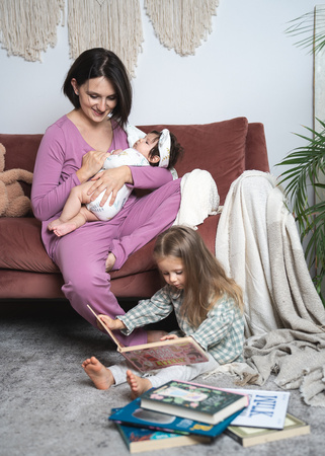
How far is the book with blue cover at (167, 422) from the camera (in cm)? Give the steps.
Edge pixels: (112, 412), (229, 423)
Actual size ≈ 27.5 cm
Apparent size = √((229 - 112)² + (423 - 412)²) = 118 px
Focal length ≈ 530 px
Distance = focal length × actual size / apparent size = 530 × 27.5 / 118 = 123.5 cm
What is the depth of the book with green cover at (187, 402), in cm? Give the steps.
Edge pixels: (147, 390), (238, 411)
Actual size ≈ 22.5 cm
Apparent size = √((238 - 147)² + (411 - 390)²) = 93 px
Distance = focal length × actual size / apparent size = 530 × 22.5 / 93 = 128.2 cm
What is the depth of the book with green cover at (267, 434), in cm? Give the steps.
Edge pixels: (232, 439), (306, 423)
Actual size ≈ 17.6 cm
Apparent size = √((306 - 232)² + (439 - 423)²) = 76 px
Distance = focal length × actual size / apparent size = 530 × 17.6 / 76 = 122.7 cm
